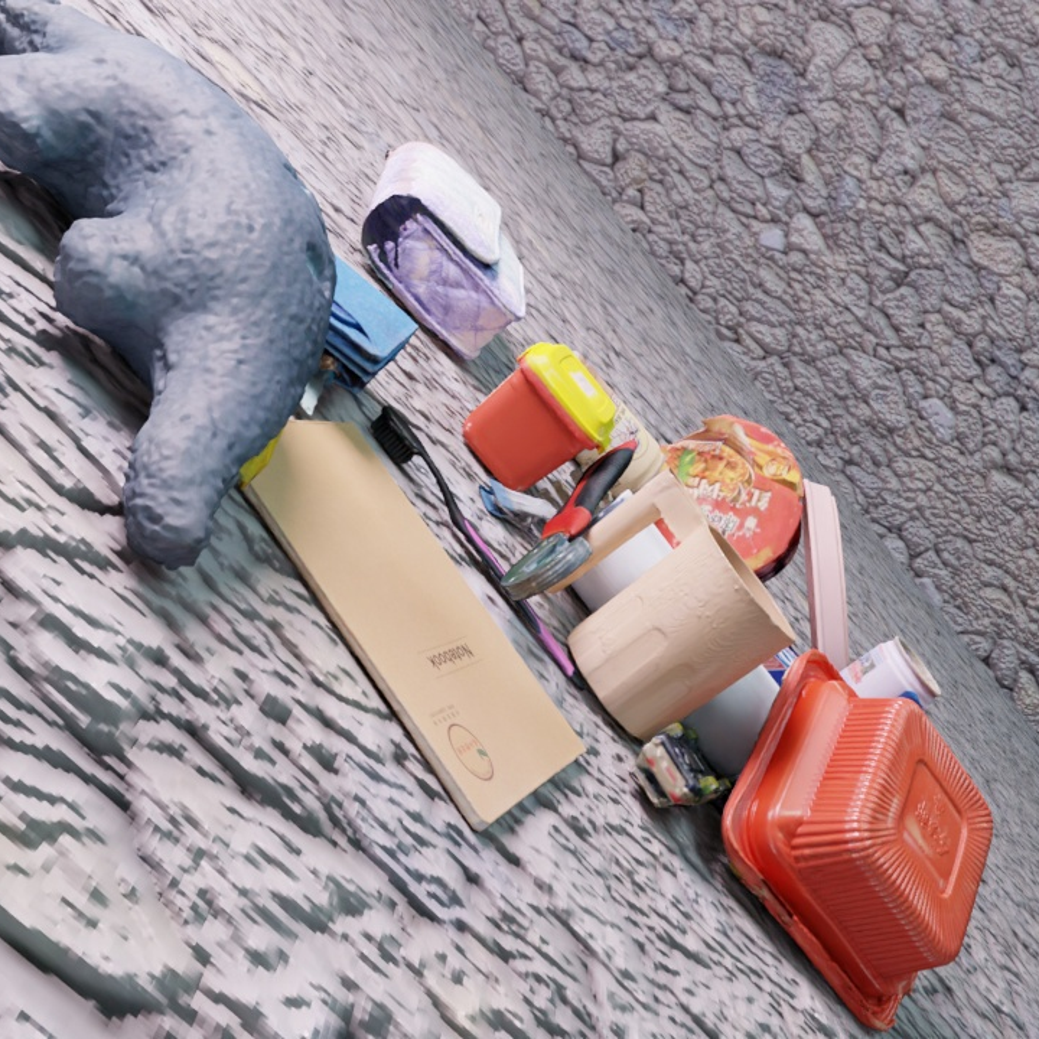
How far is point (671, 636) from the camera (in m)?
0.796
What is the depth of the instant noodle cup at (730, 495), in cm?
111.6
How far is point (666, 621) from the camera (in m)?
0.716
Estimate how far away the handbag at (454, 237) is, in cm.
99.5
